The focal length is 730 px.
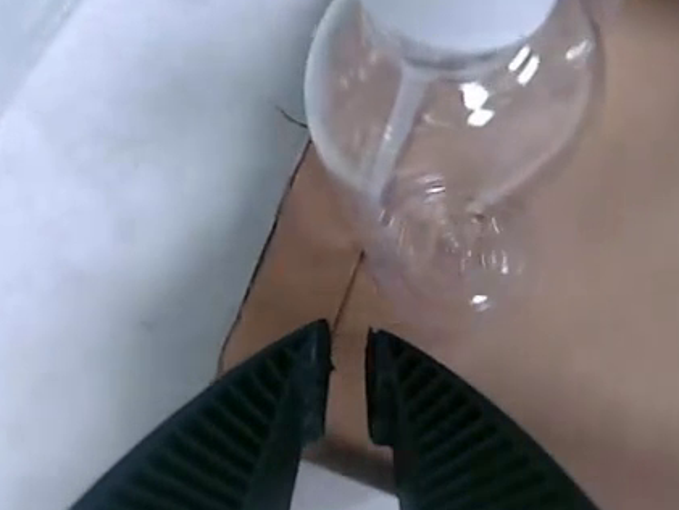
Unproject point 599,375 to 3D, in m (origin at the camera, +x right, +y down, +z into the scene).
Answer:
(0.060, 0.028, 0.164)

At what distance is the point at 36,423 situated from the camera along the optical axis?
19.3 centimetres

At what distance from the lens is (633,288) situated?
16.8cm

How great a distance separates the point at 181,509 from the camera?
9.2 cm

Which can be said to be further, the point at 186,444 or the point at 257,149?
the point at 257,149

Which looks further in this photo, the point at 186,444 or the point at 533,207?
the point at 533,207

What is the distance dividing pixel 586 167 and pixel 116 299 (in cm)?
12.8

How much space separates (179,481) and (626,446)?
105 millimetres

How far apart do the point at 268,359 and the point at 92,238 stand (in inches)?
4.02

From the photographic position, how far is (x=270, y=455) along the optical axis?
0.345 ft

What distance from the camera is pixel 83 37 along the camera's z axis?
0.763 ft

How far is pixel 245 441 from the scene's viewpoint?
4.20 inches

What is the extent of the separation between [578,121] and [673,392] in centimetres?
7.0

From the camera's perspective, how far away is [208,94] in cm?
21.6

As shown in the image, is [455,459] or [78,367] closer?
[455,459]

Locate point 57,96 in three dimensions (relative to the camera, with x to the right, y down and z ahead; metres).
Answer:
(-0.085, -0.048, 0.227)

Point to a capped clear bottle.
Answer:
[457, 108]

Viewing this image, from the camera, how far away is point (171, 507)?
0.09 metres
